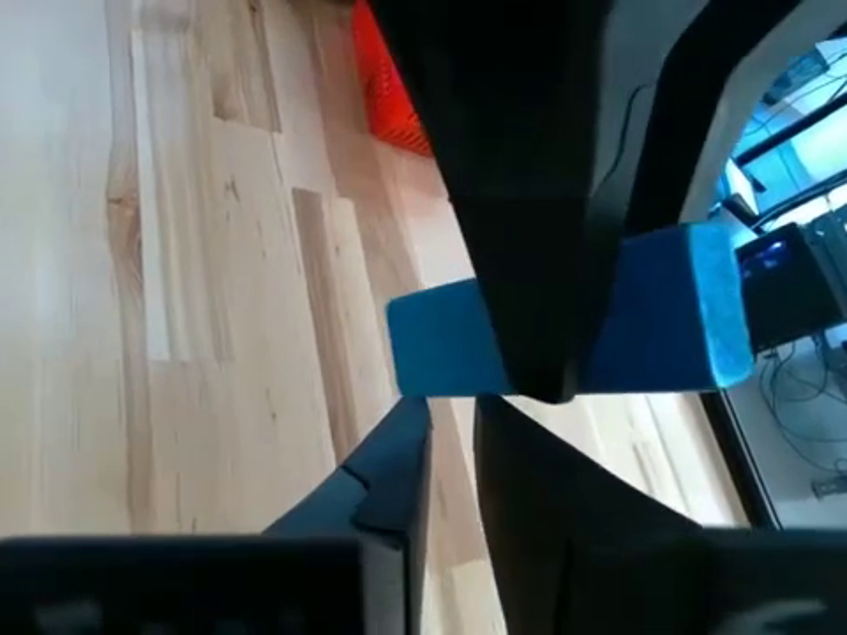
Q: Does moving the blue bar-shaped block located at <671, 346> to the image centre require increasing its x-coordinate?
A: No.
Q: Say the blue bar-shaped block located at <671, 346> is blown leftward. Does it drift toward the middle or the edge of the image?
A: The middle.
